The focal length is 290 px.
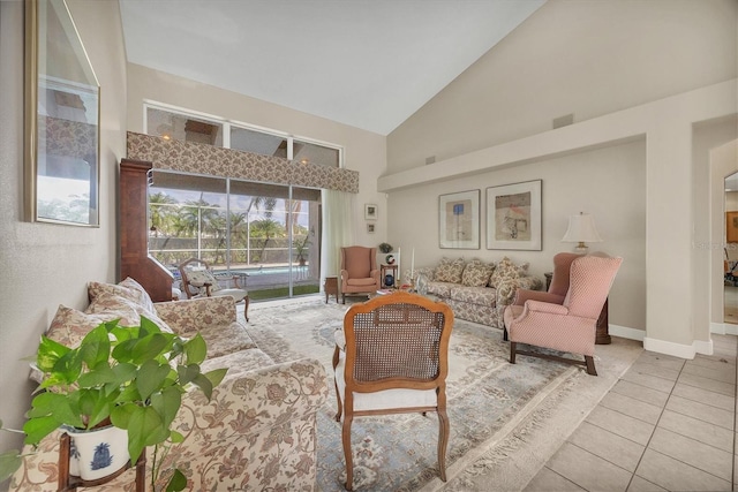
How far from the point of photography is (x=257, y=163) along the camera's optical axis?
477 centimetres

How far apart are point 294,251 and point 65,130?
443 cm

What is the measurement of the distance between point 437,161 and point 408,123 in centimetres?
125

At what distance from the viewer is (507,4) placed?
3879mm

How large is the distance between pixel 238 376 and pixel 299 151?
15.9 ft

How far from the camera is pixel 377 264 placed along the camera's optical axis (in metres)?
6.36

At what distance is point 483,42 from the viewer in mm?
4477

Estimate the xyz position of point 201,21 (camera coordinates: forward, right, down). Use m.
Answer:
(3.28, -1.89, -2.53)

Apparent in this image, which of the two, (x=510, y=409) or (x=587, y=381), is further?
(x=587, y=381)

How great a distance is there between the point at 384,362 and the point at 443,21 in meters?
4.36

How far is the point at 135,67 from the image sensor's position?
386 centimetres

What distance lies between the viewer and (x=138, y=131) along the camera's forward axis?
3912 millimetres

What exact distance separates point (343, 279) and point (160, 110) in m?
3.69

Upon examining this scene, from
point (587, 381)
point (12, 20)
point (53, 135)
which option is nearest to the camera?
point (12, 20)

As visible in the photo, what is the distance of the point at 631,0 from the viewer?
3.29 metres

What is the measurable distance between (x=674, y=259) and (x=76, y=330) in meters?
4.50

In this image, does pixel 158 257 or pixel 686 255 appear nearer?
pixel 686 255

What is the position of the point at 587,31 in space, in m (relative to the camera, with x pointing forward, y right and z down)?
(3.66, 2.74, -2.69)

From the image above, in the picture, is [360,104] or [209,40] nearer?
[209,40]

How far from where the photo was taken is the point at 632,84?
132 inches

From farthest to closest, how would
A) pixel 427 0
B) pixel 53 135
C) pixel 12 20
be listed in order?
pixel 427 0
pixel 53 135
pixel 12 20

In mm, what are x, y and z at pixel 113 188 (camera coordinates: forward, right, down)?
(2555, -2236, -505)

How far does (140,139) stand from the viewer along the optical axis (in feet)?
12.5
